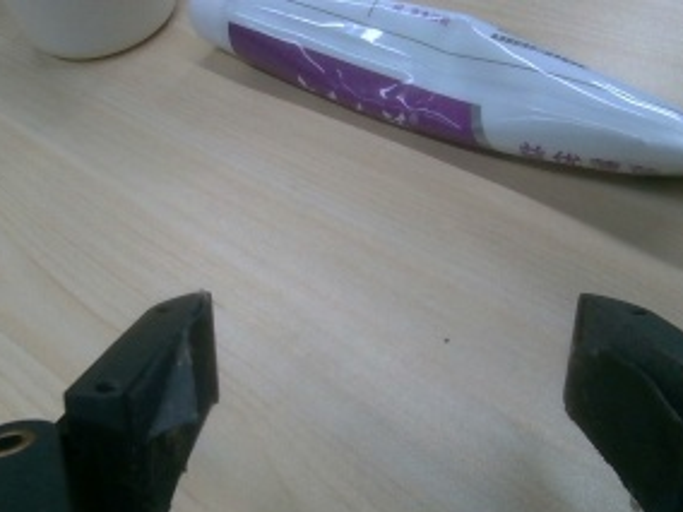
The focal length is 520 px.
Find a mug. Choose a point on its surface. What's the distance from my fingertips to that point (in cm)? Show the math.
Where the fingertips would meet: at (384, 318), depth ~ 11.2 cm
Mug: at (75, 30), depth ~ 21.3 cm
Ahead = object depth - fingertip depth = 21.3 - 11.2 = 10.1 cm
Right of the fingertips ~ -11.8 cm
Down from the fingertips ~ -11.2 cm
Total distance = sqrt(ahead**2 + right**2 + down**2) = sqrt(10.1**2 + (-11.8)**2 + (-11.2)**2) = 19.1 cm
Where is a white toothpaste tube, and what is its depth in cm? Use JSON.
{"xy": [412, 63], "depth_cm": 16.9}
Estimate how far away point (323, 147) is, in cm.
18.4
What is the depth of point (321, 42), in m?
0.181
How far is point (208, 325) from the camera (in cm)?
9.5
